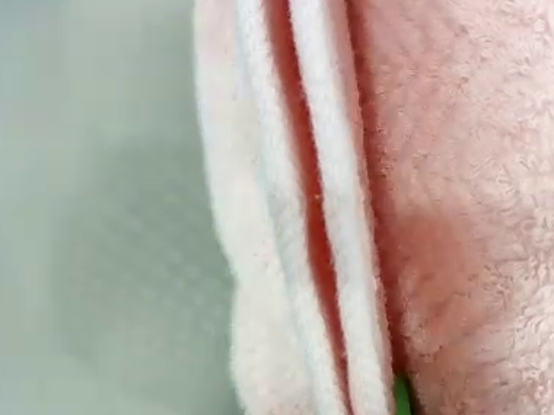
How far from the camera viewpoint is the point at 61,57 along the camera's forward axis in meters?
0.476

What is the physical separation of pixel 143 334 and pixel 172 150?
0.186 m

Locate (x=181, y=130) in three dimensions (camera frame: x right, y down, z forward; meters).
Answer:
(-0.093, -0.076, 0.506)

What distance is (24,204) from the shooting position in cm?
48.3

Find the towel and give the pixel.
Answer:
[468, 206]

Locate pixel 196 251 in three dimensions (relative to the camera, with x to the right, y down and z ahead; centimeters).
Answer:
(-8.1, 4.2, 52.1)

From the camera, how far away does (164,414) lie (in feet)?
1.739

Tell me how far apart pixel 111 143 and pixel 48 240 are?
0.372ft

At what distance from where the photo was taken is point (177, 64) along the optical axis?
49.9 centimetres

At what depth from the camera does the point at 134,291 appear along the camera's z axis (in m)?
0.513

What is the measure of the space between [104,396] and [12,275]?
0.520 ft

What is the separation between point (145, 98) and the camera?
19.57 inches

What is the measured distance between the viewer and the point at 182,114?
1.658 ft

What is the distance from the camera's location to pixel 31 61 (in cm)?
47.1
